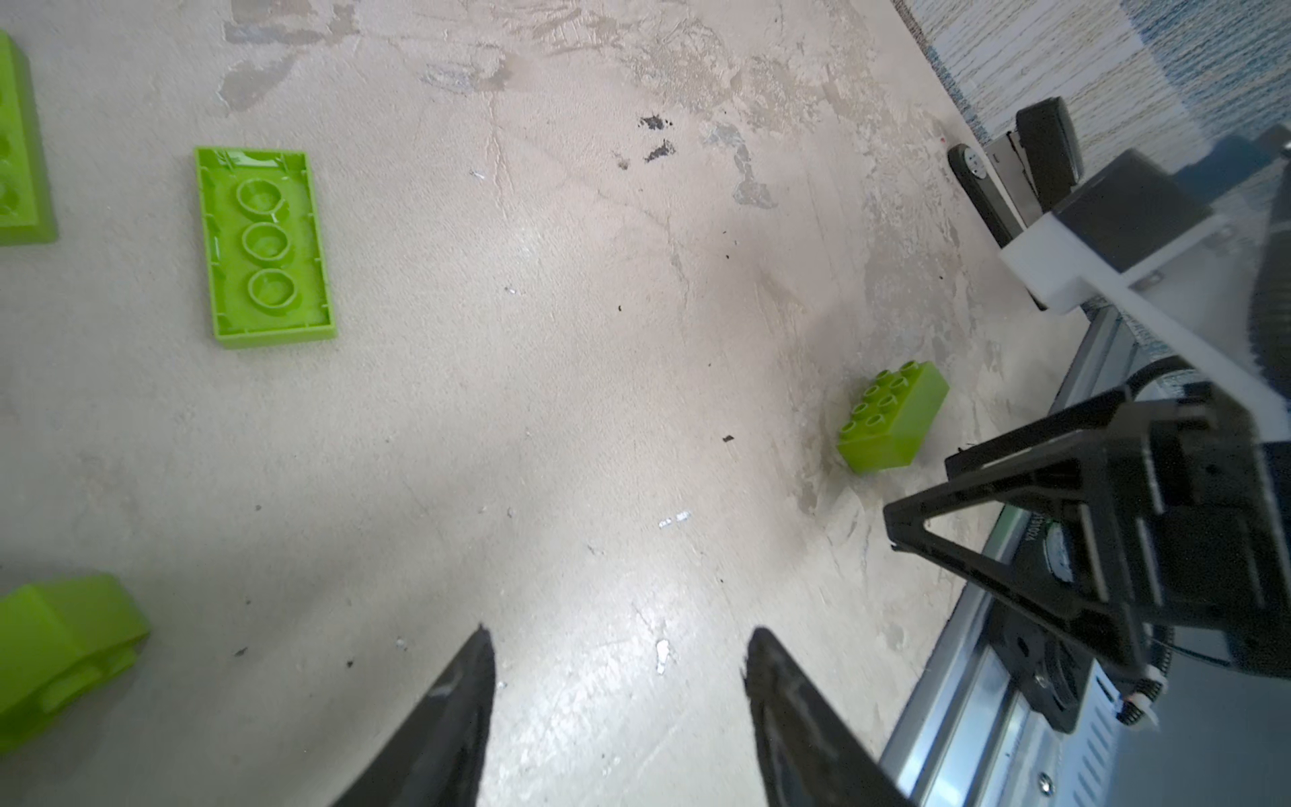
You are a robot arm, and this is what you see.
Could you tell me how long the lime green lego at (271, 306) is in the real world? Answer in a sentence. It's 6.6 cm long.
I want to know how far the lime green lego at (271, 306) is from the camera. Answer in a sentence. I'd estimate 14.6 cm.
